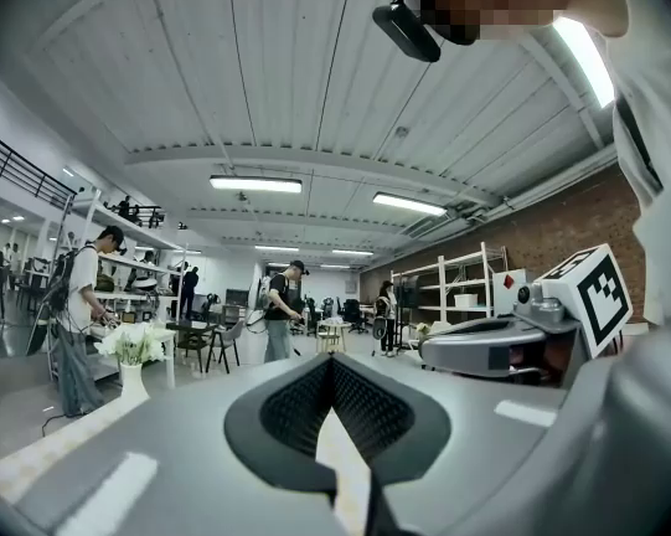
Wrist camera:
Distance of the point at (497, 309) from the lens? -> About 85.2 inches.
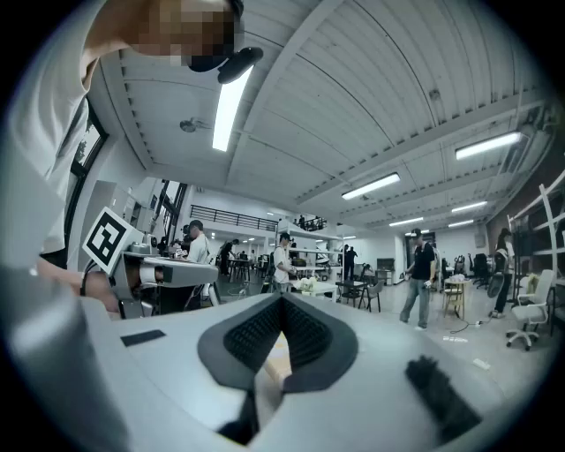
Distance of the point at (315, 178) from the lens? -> About 108.4 inches.
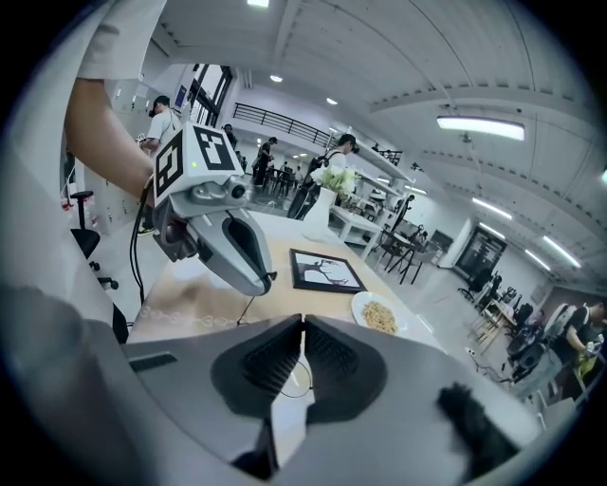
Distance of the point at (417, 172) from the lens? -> About 153.3 inches.
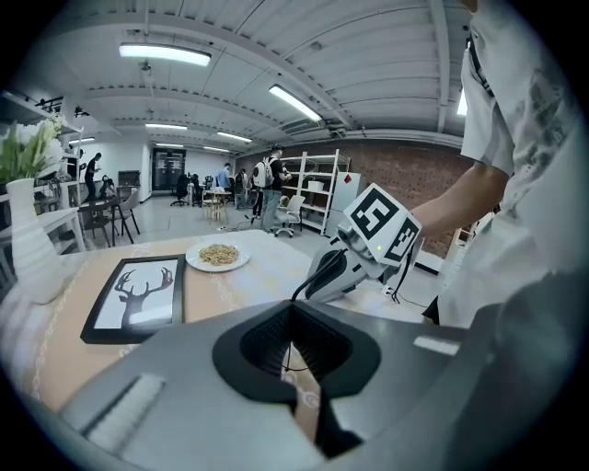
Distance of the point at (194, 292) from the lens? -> About 7.7 inches.
